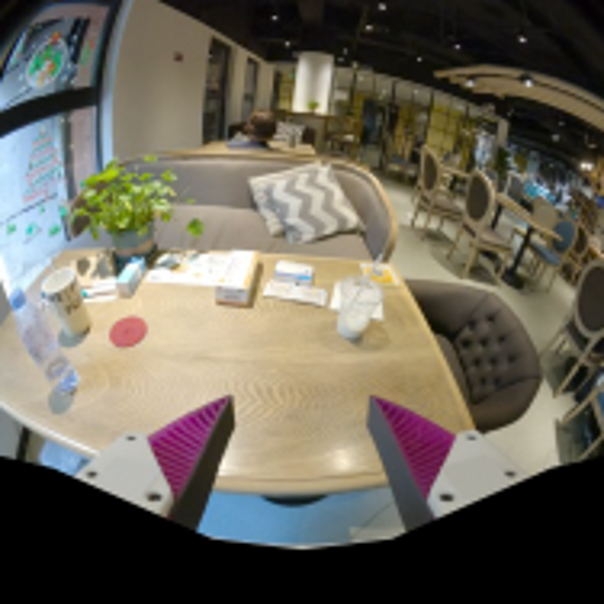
<question>Compute the norm of the vector from the spot at pixel [422, 236] to the round red coaster at [130, 332].</question>
<answer>126.3 inches</answer>
<question>Compute the norm of the vector from the spot at pixel [139, 338] to the potted green plant at [126, 200].</question>
<answer>13.5 inches</answer>
<question>Compute the norm of the vector from the spot at pixel [515, 425] to the spot at pixel [226, 162].</question>
<answer>93.3 inches</answer>
<question>Compute the norm of the vector from the spot at pixel [348, 342] to the spot at pixel [454, 78].</question>
<answer>249.5 inches</answer>
<question>distance camera the potted green plant at [126, 200]</question>
<answer>21.9 inches</answer>
